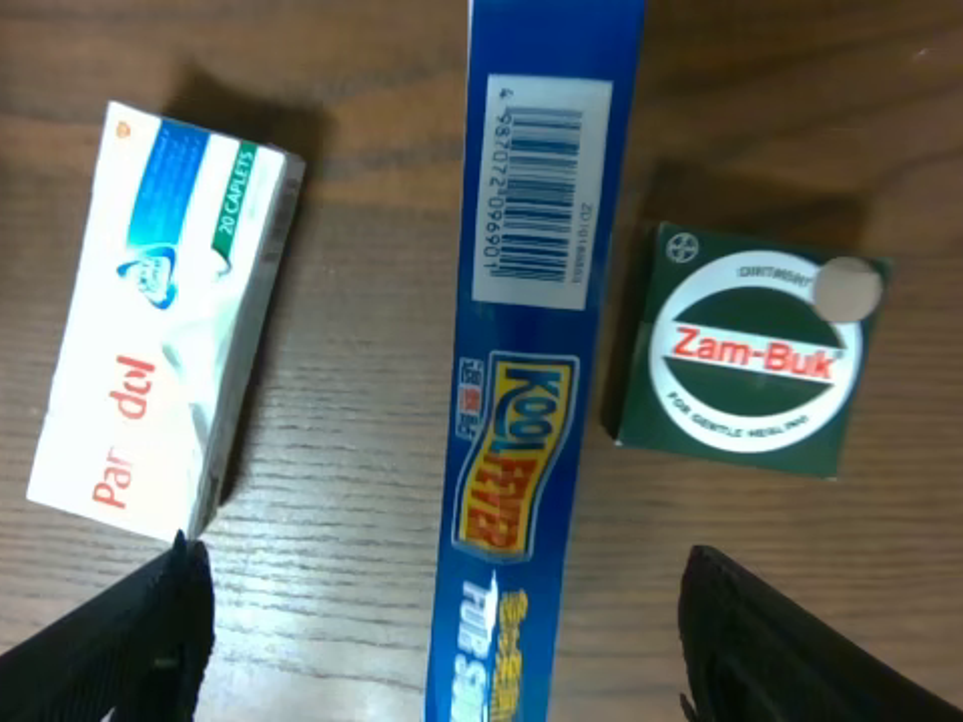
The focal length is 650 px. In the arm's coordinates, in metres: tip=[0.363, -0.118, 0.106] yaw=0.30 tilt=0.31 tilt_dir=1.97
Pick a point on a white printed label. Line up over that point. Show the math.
White printed label: pixel (546, 111)
Going straight down, the gripper lands at: (447, 561)
Error right in the image ≈ 0.015 m
Error up in the image ≈ 0.071 m
Image right, in the arm's axes = (cos(yaw), sin(yaw)) = (cos(0.30), sin(0.30)) = (0.955, 0.296)
Image up, in the arm's axes = (-sin(yaw), cos(yaw)) = (-0.296, 0.955)
Move = error right × image right + error up × image up = 0.015 × (0.955, 0.296) + 0.071 × (-0.296, 0.955) = (-0.007, 0.072) m
New position = tip + move = (0.363, -0.118) + (-0.007, 0.072) = (0.356, -0.046) m
Length of the move = √((-0.007)² + 0.072²) = 0.072 m
Lined up before the move (within 0.02 m)? 0.072 ≥ 0.02, so no
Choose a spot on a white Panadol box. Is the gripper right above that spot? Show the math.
White Panadol box: pixel (195, 191)
Going straight down, the gripper lands at: (447, 561)
Error right in the image ≈ -0.072 m
Error up in the image ≈ 0.069 m
Image right, in the arm's axes = (cos(yaw), sin(yaw)) = (cos(0.30), sin(0.30)) = (0.955, 0.296)
Image up, in the arm's axes = (-sin(yaw), cos(yaw)) = (-0.296, 0.955)
Move = error right × image right + error up × image up = -0.072 × (0.955, 0.296) + 0.069 × (-0.296, 0.955) = (-0.089, 0.045) m
New position = tip + move = (0.363, -0.118) + (-0.089, 0.045) = (0.274, -0.073) m
Length of the move = √((-0.089)² + 0.045²) = 0.100 m
Lined up (within 0.02 m)? 0.100 ≥ 0.02, so no
